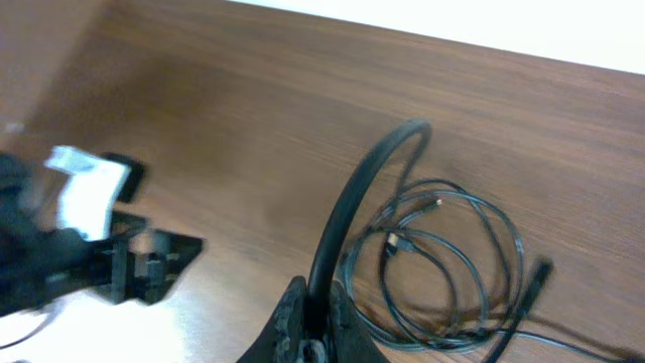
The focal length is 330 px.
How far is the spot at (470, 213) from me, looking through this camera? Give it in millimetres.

416 millimetres from the camera.

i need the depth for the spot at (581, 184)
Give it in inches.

The depth is 15 inches.

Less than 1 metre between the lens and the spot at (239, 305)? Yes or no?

yes

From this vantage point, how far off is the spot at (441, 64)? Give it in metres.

About 0.50 metres from the camera.

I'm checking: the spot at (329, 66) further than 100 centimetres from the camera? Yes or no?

no

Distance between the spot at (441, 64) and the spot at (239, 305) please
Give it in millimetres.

About 470 millimetres, straight-line.

